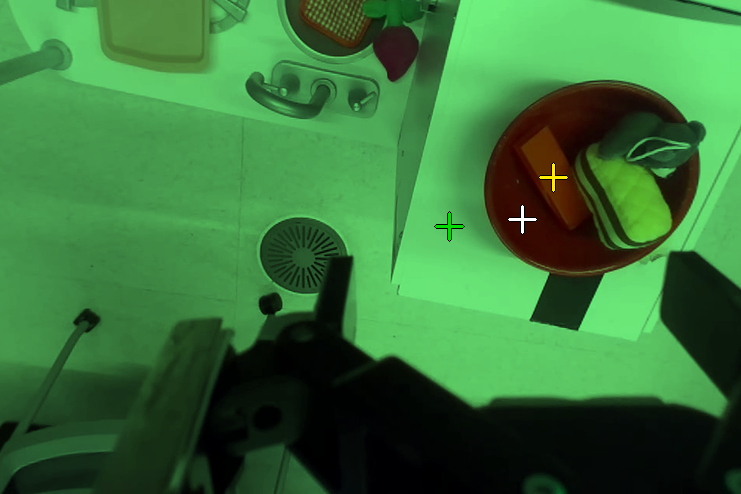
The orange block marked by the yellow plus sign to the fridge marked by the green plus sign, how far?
around 4.0 inches
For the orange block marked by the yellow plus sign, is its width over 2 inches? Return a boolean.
false
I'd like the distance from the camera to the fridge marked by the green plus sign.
around 20.0 inches
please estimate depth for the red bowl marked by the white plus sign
around 19.2 inches
